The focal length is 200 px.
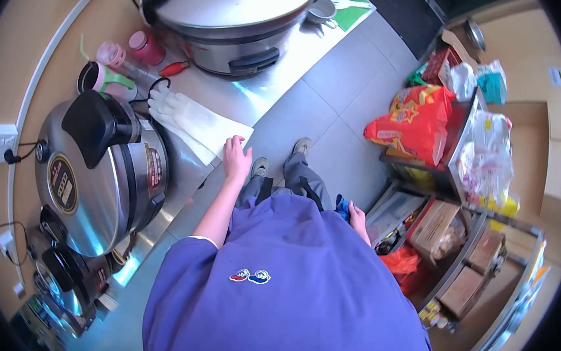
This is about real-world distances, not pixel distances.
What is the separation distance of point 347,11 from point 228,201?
32.76 inches

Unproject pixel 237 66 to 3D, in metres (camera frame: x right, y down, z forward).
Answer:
(-0.112, -0.288, 0.473)

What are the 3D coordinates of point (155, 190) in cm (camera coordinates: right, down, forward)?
(-34.3, 4.5, 48.0)

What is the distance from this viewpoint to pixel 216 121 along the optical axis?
0.604 m

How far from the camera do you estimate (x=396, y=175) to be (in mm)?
1524

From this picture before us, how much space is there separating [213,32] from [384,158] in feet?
5.255

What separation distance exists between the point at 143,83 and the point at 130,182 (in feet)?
1.409

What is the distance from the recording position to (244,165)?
0.548 metres

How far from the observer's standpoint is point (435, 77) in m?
1.115

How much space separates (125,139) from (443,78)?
2031 millimetres

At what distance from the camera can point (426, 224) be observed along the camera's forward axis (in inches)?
37.67

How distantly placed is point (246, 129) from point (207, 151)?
0.485ft

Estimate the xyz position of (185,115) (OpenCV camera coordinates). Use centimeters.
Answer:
(-30.3, -18.9, 57.3)

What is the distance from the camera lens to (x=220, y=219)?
44.3 centimetres

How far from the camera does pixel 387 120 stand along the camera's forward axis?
1.249 meters

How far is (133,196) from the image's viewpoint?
35.7 cm

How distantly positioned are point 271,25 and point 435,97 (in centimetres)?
136.1

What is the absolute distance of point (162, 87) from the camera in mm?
546
